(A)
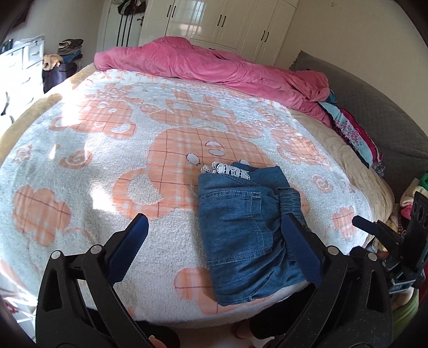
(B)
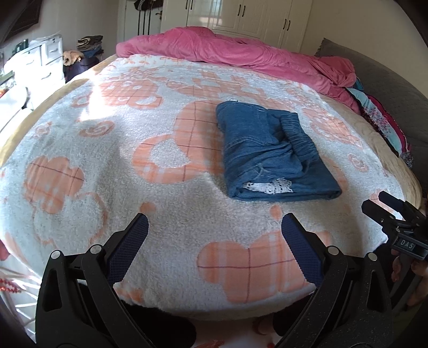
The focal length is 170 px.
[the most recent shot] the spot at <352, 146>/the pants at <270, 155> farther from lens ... The spot at <352, 146>
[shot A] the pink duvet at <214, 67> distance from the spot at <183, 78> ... 18 centimetres
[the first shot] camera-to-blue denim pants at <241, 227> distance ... 20 centimetres
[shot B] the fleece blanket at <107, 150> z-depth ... 21 centimetres
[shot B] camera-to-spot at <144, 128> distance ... 25 centimetres
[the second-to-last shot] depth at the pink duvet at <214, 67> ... 75 centimetres
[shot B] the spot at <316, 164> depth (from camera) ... 24 centimetres
